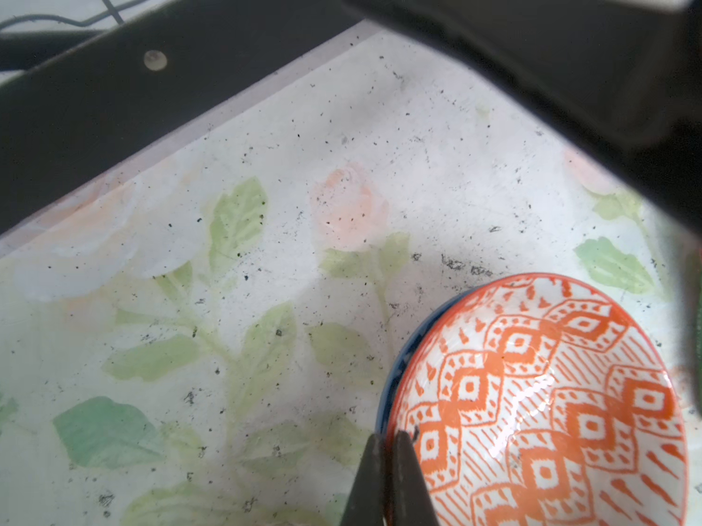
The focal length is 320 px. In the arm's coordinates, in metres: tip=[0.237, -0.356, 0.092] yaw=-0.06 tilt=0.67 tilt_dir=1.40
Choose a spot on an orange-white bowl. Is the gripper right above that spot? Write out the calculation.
Orange-white bowl: pixel (546, 420)
Spot straight below the gripper: (374, 404)
Gap right in the image ≈ 0.079 m
Gap up in the image ≈ -0.003 m
Image right, in the arm's axes = (cos(yaw), sin(yaw)) = (cos(-0.06), sin(-0.06)) = (0.998, -0.060)
Image up, in the arm's axes = (-sin(yaw), cos(yaw)) = (0.060, 0.998)
Move = gap right × image right + gap up × image up = 0.079 × (0.998, -0.060) + (-0.003) × (0.060, 0.998) = (0.079, -0.008) m
New position = tip + move = (0.237, -0.356) + (0.079, -0.008) = (0.316, -0.364) m
Distance to move = √(0.079² + (-0.008)²) = 0.079 m
Lined up (within 0.02 m)? 0.079 ≥ 0.02, so no
